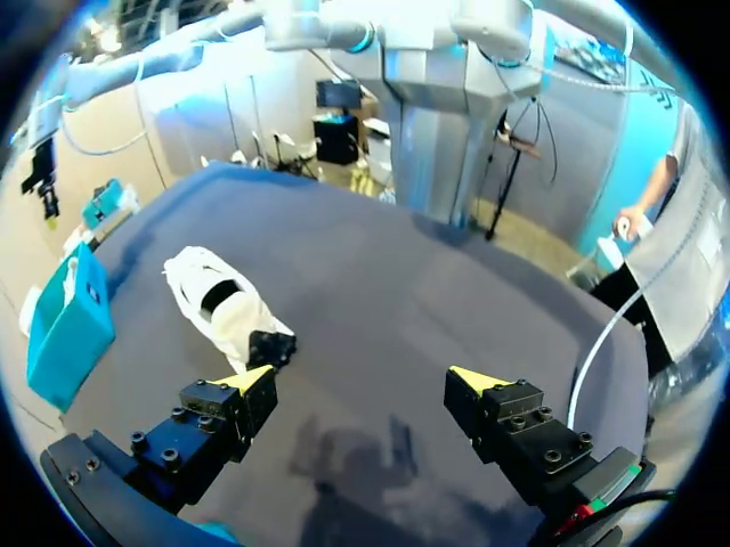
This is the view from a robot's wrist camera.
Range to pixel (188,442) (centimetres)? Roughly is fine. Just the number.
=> 4
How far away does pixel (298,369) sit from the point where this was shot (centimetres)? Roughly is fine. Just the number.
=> 28
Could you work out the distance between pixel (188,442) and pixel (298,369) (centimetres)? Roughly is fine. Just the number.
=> 25
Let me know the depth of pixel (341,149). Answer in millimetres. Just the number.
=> 2378
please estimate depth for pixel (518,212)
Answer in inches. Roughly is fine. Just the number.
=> 74
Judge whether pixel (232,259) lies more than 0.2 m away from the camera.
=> Yes
